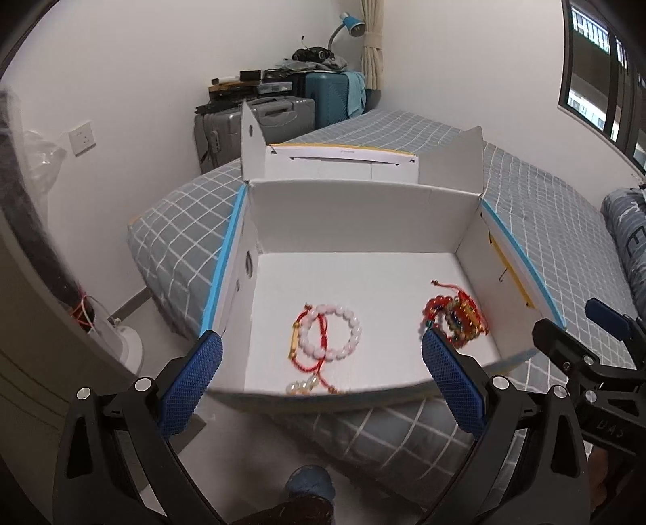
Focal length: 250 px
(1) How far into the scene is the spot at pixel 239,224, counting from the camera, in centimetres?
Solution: 23.9
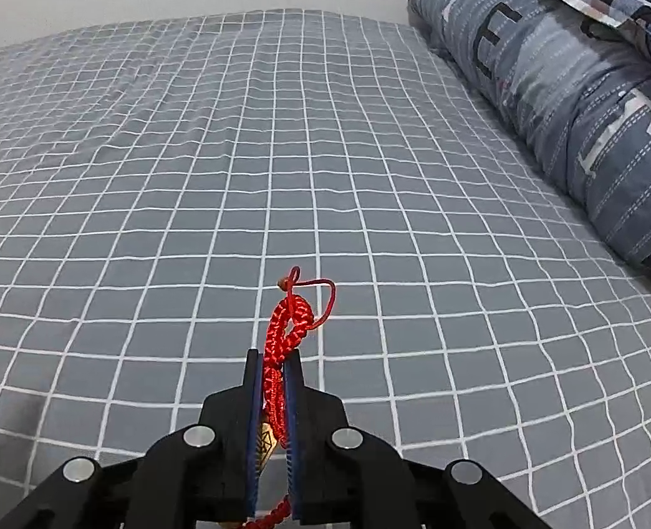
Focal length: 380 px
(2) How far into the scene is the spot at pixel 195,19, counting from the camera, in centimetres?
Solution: 79.4
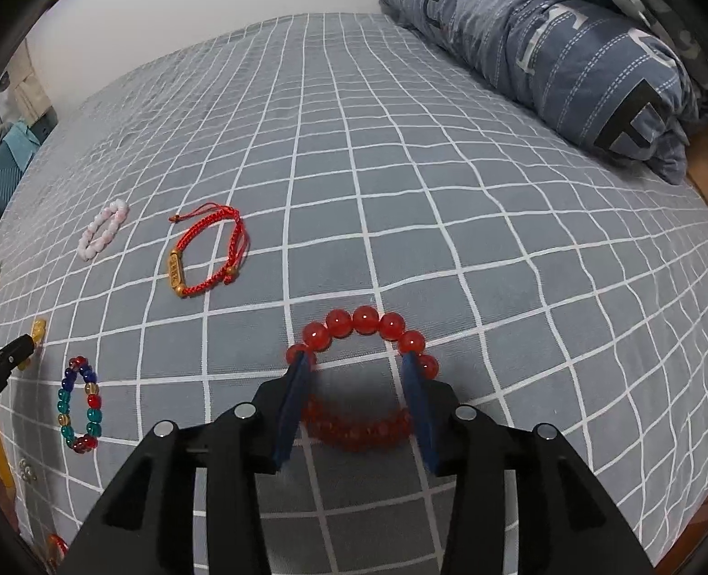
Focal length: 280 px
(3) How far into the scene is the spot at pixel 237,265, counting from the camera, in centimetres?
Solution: 15.8
